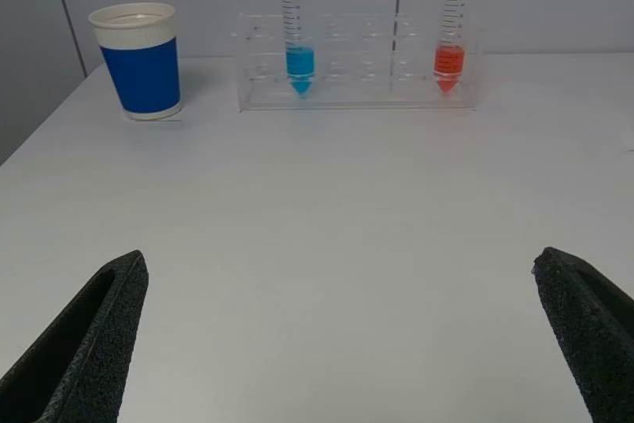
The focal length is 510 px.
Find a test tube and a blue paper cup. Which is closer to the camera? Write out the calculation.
Test tube: at (300, 53), depth ≈ 49.6 cm
Blue paper cup: at (135, 30), depth ≈ 44.9 cm
Compare the depths: 44.9 < 49.6
Closer to the camera: blue paper cup
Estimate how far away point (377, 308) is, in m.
0.302
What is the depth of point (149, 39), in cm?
46.0
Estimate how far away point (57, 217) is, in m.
0.383
